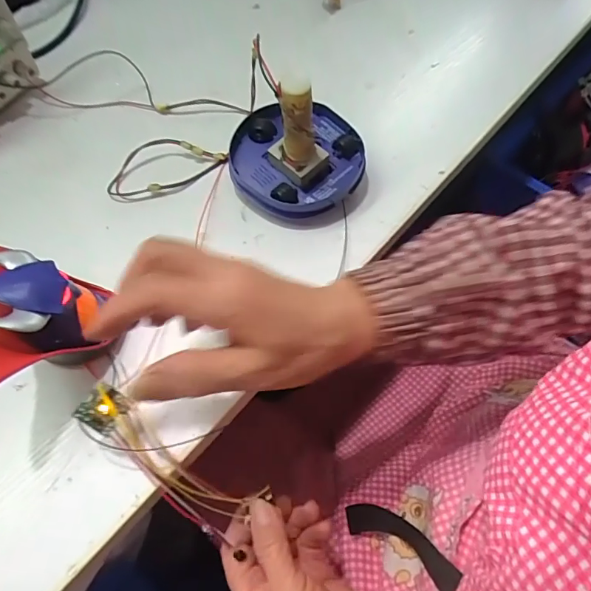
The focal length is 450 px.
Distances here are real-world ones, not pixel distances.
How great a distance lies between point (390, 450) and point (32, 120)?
0.477m

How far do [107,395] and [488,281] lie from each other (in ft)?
0.752

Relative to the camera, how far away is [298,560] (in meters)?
0.320

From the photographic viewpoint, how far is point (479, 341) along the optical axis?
0.271 m

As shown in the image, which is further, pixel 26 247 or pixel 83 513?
pixel 26 247

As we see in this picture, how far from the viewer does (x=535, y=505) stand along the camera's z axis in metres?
0.204

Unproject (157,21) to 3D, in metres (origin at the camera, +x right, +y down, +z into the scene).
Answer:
(-0.184, -0.366, 0.600)

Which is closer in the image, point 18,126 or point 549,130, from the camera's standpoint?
point 18,126

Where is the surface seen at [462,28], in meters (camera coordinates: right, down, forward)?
(0.248, -0.397, 0.670)

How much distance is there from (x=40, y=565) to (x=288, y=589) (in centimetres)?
14.3

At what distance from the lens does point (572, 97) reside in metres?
0.720

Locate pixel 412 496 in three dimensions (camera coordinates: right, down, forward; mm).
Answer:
(95, 164, 367)

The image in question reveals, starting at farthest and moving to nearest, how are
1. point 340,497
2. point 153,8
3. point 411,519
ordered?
point 153,8, point 340,497, point 411,519

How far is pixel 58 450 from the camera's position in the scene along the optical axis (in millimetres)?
283

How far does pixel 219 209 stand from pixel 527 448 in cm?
28.0

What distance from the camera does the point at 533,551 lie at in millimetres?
196

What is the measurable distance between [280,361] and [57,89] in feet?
1.286

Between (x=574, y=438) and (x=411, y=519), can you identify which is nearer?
(x=574, y=438)

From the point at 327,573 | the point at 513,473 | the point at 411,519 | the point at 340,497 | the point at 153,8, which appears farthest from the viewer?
the point at 153,8

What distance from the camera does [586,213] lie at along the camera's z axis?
0.907ft

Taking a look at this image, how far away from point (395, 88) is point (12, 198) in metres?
0.377

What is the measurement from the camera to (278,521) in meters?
0.292

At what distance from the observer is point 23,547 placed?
10.27 inches
